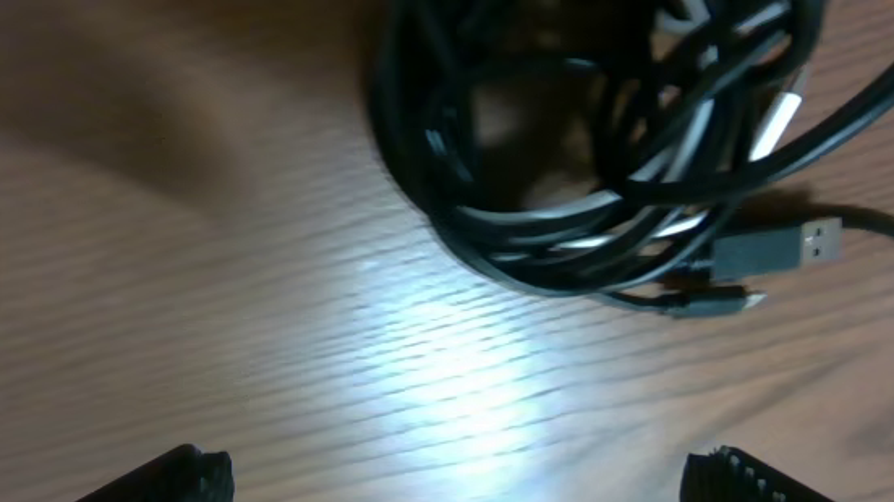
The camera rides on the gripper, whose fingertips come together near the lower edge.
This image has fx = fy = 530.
Q: how far do I still have to push forward to be even with the coil at (587, 148)
A: around 2.9 inches
Q: If we only count the gripper's forward direction, how far is the USB plug at (781, 248) from the fingertips?
A: around 2.7 inches
Q: Please report the up or down distance, in the wrist camera image, between the gripper's pointing line and the USB plug at (781, 248).
A: up 0.7 inches
Q: How far apart sideways are the gripper tips and the USB plug at (781, 248), and in what direction?
A: right 3.6 inches
Q: Which way, and how far, should the hand shift sideways to be centered on the coil at (587, 148)?
A: right 1.4 inches
Q: by how far is the coil at (587, 148) above or below the gripper axis in the wrist cam image
A: up 1.7 inches
